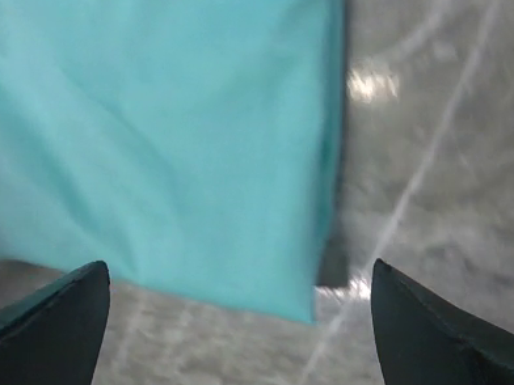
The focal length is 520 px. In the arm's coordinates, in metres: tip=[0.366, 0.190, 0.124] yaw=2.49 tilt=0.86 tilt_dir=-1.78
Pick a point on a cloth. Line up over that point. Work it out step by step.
Cloth: at (154, 45)
Where the gripper would land: (348, 229)
Error right in the image ~ -0.088 m
Error up in the image ~ 0.087 m
Image right, in the arm's axes = (cos(yaw), sin(yaw)) = (cos(2.49), sin(2.49)) = (-0.795, 0.606)
Image up, in the arm's axes = (-sin(yaw), cos(yaw)) = (-0.606, -0.795)
Move = error right * image right + error up * image up = -0.088 * (-0.795, 0.606) + 0.087 * (-0.606, -0.795) = (0.017, -0.122) m
New position = tip + move = (0.366, 0.190) + (0.017, -0.122) = (0.383, 0.068) m
Length of the move = sqrt(0.017**2 + (-0.122)**2) = 0.123 m
Lined up before moving (within 0.02 m)? 0.123 >= 0.02, so no
